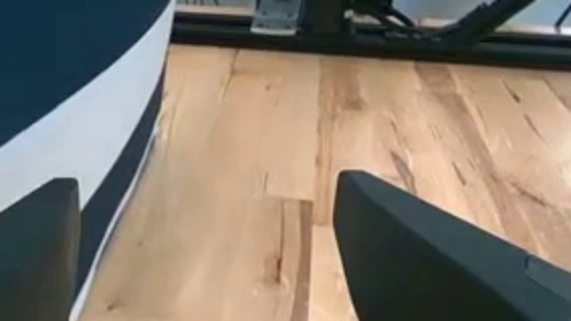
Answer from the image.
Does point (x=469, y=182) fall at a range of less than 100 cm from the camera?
yes
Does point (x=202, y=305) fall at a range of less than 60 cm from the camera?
yes
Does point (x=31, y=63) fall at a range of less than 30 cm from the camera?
yes
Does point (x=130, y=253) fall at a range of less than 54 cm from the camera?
yes
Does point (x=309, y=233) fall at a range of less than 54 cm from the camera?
yes
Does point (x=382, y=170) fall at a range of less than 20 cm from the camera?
no
